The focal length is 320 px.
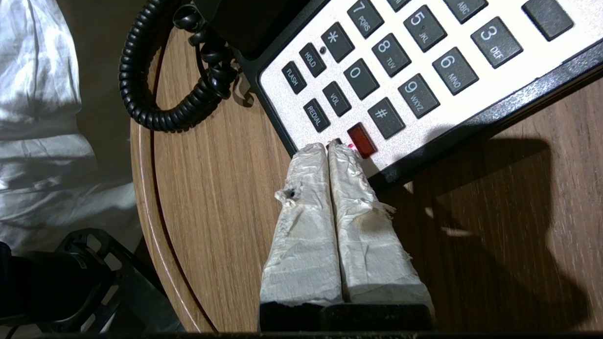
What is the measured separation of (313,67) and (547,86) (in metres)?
0.088

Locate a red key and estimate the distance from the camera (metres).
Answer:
(361, 140), 0.136 metres

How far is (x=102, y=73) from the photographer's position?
39.0 cm

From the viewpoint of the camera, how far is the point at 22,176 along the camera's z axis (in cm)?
38.9

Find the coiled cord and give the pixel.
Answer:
(146, 68)

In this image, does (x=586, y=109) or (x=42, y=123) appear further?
(x=42, y=123)

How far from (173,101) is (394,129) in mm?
172

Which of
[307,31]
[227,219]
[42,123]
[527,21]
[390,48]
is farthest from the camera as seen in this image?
[42,123]

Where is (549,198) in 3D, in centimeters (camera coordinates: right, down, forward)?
(11.0, 1.3, 13.9)

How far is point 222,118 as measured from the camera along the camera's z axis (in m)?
0.213

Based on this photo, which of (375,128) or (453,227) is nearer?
(375,128)

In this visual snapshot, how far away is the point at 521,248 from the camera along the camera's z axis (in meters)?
0.144

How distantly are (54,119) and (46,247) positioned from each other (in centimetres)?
23.9

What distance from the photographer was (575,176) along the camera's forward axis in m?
0.135

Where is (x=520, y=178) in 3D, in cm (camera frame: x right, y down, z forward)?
(10.0, 0.4, 14.3)

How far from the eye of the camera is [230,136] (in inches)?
8.32

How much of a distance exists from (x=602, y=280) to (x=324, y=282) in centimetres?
13.6

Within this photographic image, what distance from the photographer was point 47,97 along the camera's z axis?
1.149 feet

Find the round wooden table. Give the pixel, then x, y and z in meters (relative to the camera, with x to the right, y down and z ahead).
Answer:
(219, 200), at (-0.057, 0.022, 0.218)

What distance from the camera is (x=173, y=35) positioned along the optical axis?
22.9 centimetres
